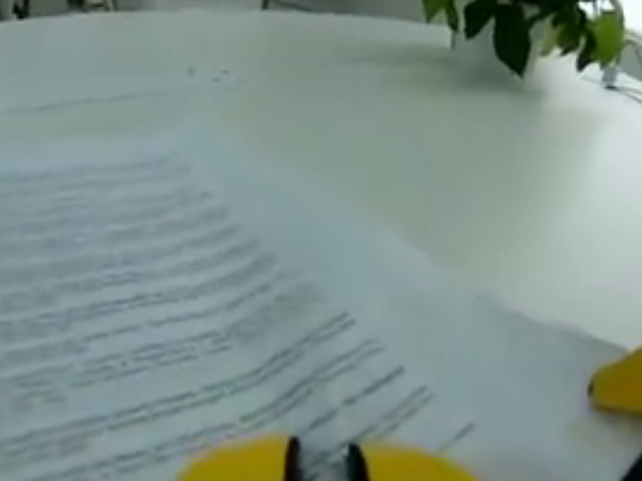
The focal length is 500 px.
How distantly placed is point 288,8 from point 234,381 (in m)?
3.680

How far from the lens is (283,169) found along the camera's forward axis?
292 mm

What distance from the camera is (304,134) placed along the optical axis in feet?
1.150

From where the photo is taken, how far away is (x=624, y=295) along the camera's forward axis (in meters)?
0.229

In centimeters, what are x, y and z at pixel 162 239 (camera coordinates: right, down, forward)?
(-6.6, 0.0, 19.6)

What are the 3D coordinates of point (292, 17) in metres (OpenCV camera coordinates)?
(-0.062, -0.485, 0.993)

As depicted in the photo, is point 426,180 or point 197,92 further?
point 197,92

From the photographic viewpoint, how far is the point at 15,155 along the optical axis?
261 millimetres

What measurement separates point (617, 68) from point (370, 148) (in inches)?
42.02

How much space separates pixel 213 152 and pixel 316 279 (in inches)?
5.08

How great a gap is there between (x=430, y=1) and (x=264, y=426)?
790 mm

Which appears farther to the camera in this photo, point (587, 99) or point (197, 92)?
point (587, 99)

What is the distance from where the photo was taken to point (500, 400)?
5.58 inches

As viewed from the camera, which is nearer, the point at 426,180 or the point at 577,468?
the point at 577,468

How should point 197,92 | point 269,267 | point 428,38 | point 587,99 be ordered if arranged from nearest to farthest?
point 269,267 → point 197,92 → point 587,99 → point 428,38

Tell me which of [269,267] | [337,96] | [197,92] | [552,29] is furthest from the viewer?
[552,29]

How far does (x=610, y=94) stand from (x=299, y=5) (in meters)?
2.869

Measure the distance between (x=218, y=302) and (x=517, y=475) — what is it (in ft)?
0.369

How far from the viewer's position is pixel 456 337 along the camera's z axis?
0.554 feet

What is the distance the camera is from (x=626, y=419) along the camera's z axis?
129 millimetres

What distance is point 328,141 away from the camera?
0.347 meters

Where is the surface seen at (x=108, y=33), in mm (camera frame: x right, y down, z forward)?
(-316, -302, 633)

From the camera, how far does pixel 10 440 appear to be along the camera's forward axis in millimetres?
105
